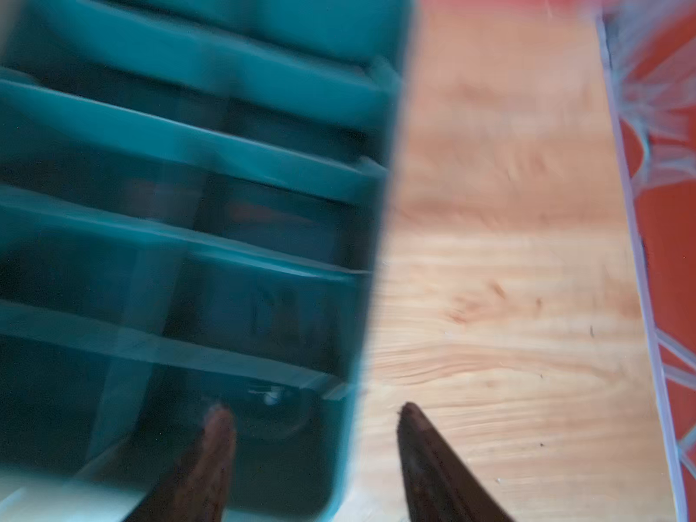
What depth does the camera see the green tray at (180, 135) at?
18.0 centimeters

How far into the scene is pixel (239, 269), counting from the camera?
23.1 centimeters

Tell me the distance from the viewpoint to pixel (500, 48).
31.0 centimeters

